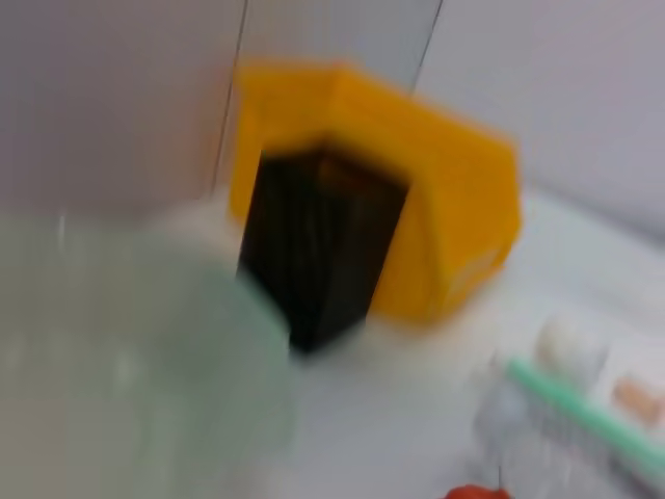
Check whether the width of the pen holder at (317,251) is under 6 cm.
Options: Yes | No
No
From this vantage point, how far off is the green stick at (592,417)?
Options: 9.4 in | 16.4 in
16.4 in
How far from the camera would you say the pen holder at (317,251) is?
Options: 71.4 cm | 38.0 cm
38.0 cm
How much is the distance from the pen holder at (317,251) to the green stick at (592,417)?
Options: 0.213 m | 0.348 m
0.213 m
